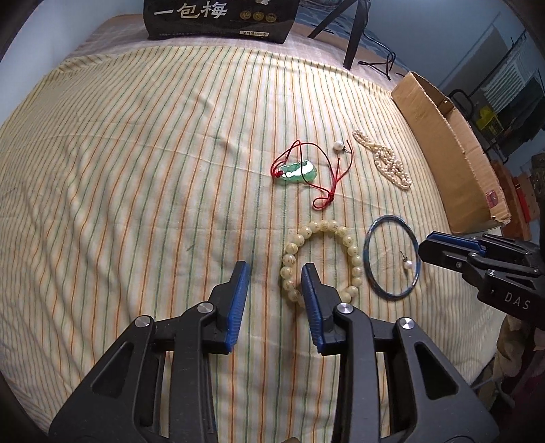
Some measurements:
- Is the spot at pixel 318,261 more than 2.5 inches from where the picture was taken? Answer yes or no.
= yes
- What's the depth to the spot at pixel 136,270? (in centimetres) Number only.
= 10.1
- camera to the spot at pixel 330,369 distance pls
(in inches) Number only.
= 4.2
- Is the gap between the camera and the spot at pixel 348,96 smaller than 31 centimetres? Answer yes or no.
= yes
